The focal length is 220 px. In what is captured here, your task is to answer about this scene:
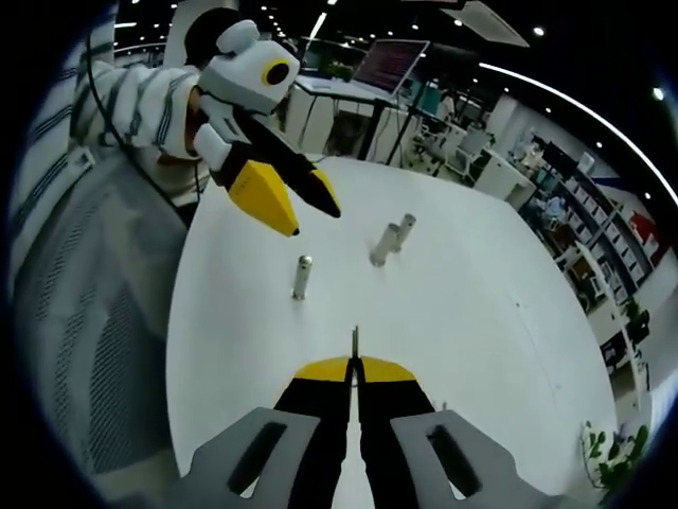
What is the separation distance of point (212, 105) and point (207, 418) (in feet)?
0.848

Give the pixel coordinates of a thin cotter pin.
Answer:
(354, 341)

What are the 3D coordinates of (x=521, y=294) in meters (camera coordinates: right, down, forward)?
(0.398, 0.080, 0.404)

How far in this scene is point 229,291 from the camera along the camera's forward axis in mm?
230

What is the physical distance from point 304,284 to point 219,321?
102 millimetres

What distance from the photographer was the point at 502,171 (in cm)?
255.6

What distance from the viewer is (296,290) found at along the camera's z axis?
24.1 cm

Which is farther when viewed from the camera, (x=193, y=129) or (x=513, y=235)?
(x=513, y=235)

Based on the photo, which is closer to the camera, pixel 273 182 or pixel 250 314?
pixel 273 182

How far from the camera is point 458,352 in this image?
0.262 m

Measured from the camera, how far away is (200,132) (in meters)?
0.099

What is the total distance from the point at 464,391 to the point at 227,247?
362mm

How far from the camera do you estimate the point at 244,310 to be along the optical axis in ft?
0.727

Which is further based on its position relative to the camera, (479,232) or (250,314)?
(479,232)

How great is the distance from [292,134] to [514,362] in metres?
2.270

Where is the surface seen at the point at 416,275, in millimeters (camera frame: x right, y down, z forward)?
(104, 24, 338)

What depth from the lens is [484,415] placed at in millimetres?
203

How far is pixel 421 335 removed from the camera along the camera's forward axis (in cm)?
26.7
